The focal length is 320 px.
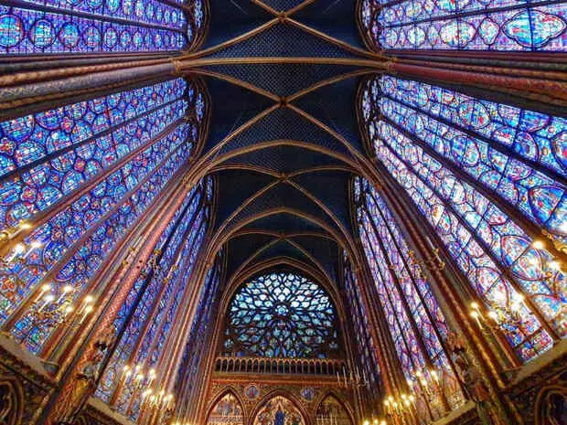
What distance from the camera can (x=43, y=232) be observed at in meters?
8.11

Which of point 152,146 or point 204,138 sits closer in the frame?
point 152,146

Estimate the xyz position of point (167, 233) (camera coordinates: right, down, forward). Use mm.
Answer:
(-5097, 927, 14281)

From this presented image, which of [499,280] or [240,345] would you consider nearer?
[499,280]

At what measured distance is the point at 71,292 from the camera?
8695 mm

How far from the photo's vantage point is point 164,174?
13.9 m

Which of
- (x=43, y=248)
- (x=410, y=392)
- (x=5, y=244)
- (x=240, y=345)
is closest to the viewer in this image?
(x=5, y=244)

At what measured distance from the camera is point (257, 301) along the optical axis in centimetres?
2328

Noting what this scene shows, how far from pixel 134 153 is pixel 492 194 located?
1116 cm

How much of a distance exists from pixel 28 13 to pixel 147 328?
1039 centimetres

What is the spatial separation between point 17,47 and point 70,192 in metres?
3.53

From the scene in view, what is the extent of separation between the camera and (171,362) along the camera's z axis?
44.9 ft

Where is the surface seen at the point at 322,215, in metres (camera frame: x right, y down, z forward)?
(2.57, 0.18, 21.42)

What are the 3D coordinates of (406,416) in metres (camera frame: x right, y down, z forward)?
(4.46, 7.39, 11.75)

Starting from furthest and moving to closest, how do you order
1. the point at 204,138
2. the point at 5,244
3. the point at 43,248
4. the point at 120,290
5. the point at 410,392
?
the point at 204,138 > the point at 410,392 > the point at 120,290 > the point at 43,248 > the point at 5,244

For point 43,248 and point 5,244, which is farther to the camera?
point 43,248

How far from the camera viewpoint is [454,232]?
9.98 m

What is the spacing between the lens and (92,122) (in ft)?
32.2

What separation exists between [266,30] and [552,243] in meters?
14.2

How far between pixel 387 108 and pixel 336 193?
699cm

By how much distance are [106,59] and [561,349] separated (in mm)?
13051

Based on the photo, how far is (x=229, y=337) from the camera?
21.0 m

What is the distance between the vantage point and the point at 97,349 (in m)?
8.68
